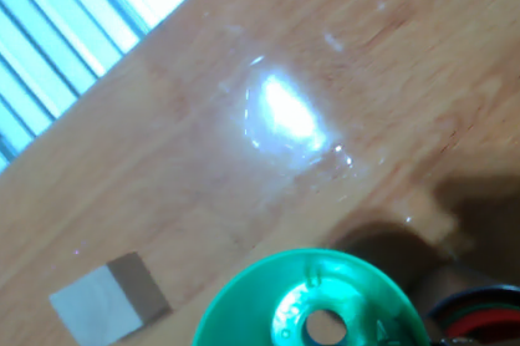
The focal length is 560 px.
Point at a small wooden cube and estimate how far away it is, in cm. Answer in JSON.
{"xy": [110, 304], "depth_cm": 37.9}
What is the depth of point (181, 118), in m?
0.414
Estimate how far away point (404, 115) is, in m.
0.403
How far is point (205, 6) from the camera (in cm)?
40.4
